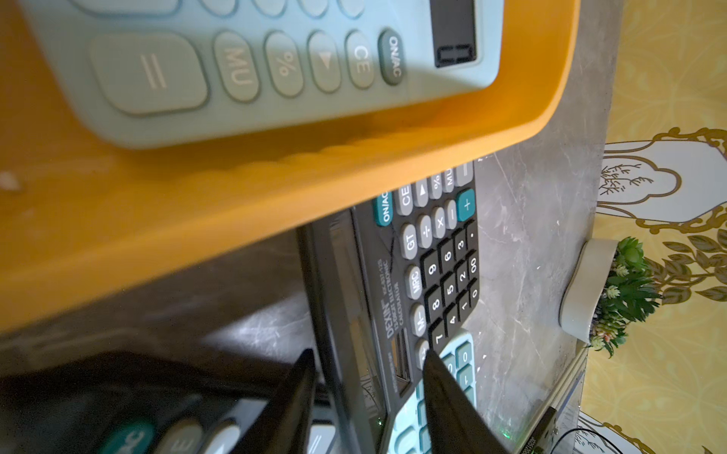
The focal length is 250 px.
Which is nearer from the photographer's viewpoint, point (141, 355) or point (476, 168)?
point (141, 355)

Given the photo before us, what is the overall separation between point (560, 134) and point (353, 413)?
345mm

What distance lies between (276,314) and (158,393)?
0.047 m

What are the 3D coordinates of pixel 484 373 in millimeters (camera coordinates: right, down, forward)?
(120, 146, 257)

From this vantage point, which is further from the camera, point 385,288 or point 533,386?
point 533,386

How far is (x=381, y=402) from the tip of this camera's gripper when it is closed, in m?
0.038

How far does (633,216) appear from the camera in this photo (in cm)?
46.6

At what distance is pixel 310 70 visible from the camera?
0.085 meters

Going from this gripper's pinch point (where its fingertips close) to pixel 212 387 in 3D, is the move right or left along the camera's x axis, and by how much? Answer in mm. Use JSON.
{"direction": "left", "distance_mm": 52}

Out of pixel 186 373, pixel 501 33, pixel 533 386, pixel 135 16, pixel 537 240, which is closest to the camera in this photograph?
pixel 135 16

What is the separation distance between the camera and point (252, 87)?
77 millimetres

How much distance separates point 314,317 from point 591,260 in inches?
19.19

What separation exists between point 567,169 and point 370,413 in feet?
1.196

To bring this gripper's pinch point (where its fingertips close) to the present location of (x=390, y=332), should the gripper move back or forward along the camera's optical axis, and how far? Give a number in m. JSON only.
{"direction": "forward", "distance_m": 0.026}

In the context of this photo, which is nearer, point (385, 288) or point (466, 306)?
point (385, 288)

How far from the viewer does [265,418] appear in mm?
65

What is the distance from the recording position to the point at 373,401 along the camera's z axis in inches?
4.37

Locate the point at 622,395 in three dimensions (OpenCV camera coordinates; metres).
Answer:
(0.534, 0.343, 0.527)

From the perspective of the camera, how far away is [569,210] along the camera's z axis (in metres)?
0.352

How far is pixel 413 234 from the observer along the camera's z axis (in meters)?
0.126

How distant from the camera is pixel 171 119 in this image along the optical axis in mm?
70

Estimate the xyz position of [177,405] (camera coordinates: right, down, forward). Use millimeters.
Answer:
(-56, 52, 76)

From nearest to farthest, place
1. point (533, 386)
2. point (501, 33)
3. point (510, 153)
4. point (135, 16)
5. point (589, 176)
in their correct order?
point (135, 16)
point (501, 33)
point (510, 153)
point (533, 386)
point (589, 176)

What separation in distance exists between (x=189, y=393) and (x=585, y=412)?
84.4 cm

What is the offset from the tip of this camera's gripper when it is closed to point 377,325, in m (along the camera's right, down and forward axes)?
(0.005, -0.006, 0.020)

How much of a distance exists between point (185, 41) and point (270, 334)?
0.105m

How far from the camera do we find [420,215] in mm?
132
